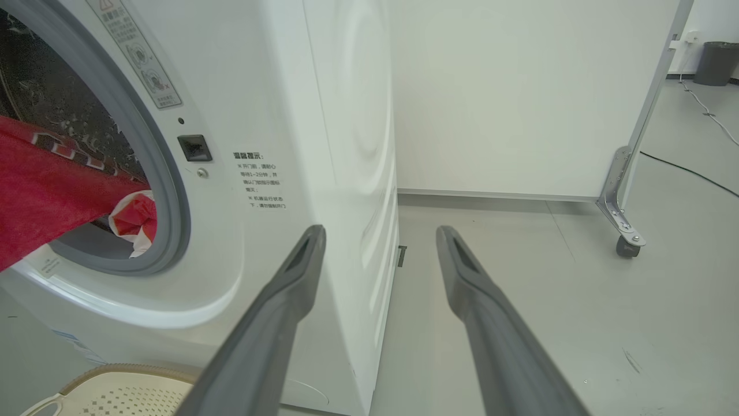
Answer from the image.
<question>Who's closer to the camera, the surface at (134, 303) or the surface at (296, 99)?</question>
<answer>surface at (296, 99)</answer>
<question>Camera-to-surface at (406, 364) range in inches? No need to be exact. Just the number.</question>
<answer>21</answer>
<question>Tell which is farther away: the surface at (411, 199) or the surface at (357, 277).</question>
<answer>surface at (411, 199)</answer>
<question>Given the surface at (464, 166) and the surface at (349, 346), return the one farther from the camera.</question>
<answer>surface at (464, 166)</answer>
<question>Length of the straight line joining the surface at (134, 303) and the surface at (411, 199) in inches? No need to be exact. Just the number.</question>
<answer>31</answer>
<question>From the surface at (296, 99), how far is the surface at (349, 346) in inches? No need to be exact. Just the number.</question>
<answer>11</answer>
